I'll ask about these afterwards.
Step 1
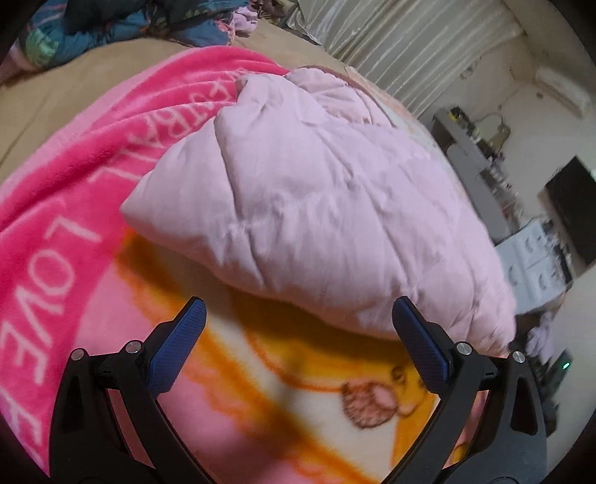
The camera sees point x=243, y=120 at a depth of 11.2 cm.
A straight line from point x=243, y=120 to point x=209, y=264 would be 7.9 cm long.
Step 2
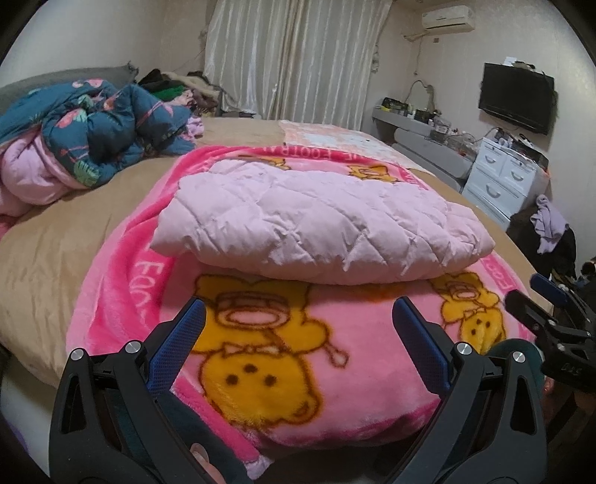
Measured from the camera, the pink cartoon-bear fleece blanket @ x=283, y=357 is 22.7 cm away.
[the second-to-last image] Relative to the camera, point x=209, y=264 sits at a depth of 11.0 cm.
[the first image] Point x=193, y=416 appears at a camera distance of 9.7 cm.
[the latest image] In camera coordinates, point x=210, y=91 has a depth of 193.4 cm.
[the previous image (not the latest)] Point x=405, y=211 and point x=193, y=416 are 18.2 cm apart.
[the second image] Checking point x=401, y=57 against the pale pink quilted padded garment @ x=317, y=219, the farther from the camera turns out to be point x=401, y=57.
